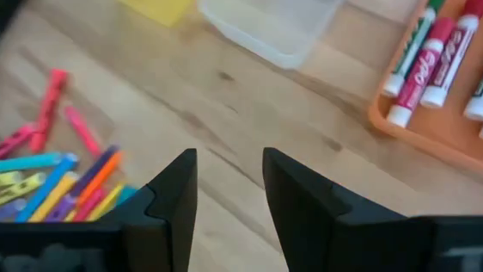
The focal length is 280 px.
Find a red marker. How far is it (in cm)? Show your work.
Position in the image: (58, 77)
Opposite edges: (36, 151), (60, 70)
Apparent size = √((60 − 36)² + (151 − 70)²) = 84 px
Actual size ≈ 12.1 cm
Depth = focal length × actual size ÷ apparent size = 280 × 12.1 ÷ 84 = 40.3 cm
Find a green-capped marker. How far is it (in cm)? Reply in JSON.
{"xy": [394, 83], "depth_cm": 27.4}
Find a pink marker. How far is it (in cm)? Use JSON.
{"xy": [74, 116], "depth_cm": 38.9}
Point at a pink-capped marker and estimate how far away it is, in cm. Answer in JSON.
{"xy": [13, 142], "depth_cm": 40.2}
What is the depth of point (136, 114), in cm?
37.0
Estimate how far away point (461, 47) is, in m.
0.27
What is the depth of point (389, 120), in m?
0.27
